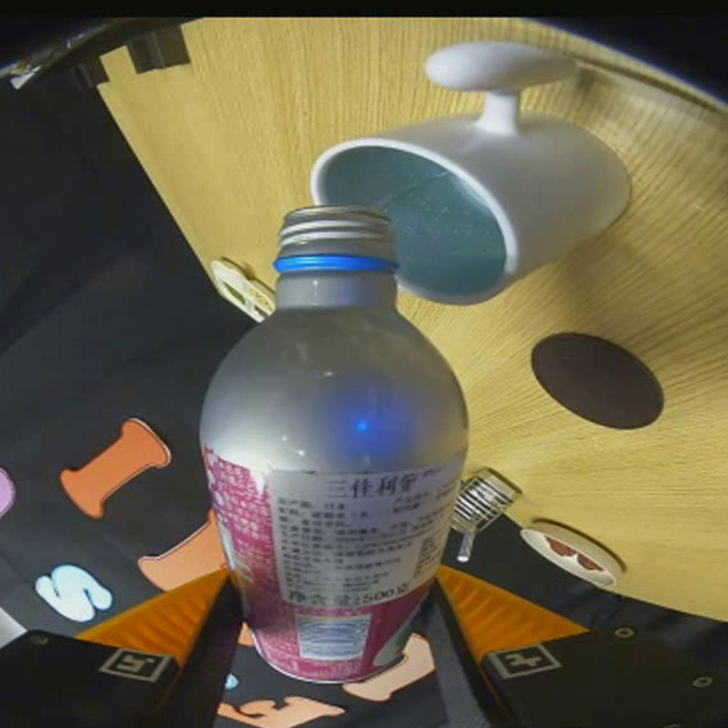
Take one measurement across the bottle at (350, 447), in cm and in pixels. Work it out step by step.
Actual size: about 5.9 cm
Edge pixels: (203, 412), (460, 474)
Size in pixels = sqrt((460 - 203)^2 + (474 - 412)^2) = 264 px
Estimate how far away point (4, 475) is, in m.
0.578
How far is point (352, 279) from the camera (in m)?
0.084
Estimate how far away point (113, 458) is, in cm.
60.2
